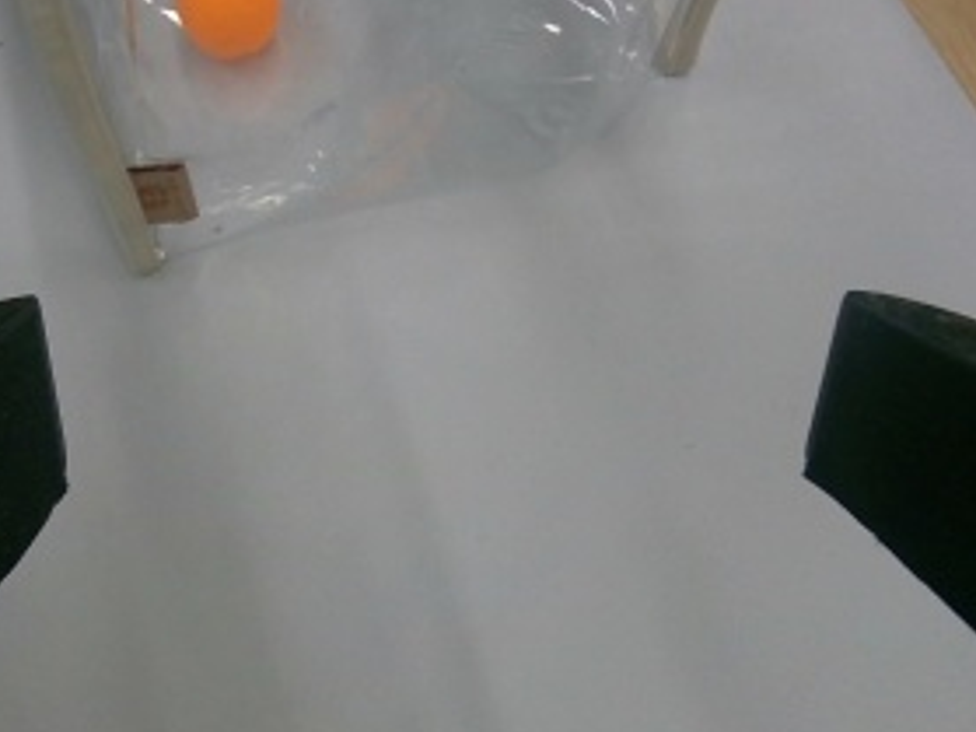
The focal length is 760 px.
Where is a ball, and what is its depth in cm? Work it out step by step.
Position in the image: (229, 1)
Endpoints: (176, 3), (281, 3)
Apparent size = 281 - 176 = 105 px
True size ≈ 4.0 cm
Depth = focal length * true size / apparent size = 760 * 4.0 / 105 = 29.0 cm
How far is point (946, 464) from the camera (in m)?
0.073
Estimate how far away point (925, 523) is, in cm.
7.6
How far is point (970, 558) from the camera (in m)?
0.071
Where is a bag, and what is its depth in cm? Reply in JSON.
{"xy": [428, 75], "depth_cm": 30.9}
